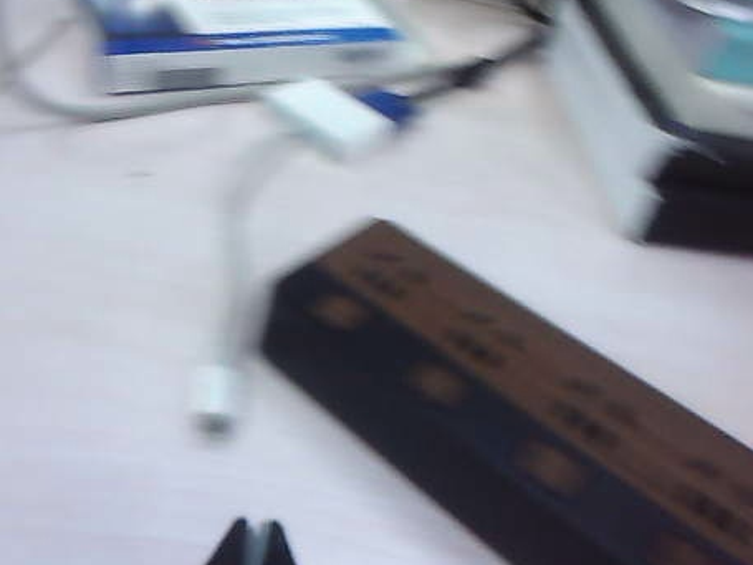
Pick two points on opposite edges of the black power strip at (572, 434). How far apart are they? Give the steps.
True span ≈ 7.5 cm
Opposite edges: (498, 553), (615, 367)
Apparent span = √((615 − 498)² + (553 − 367)²) = 220 px
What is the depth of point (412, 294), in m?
0.273
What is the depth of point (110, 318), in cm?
28.1
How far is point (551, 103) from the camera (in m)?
0.486
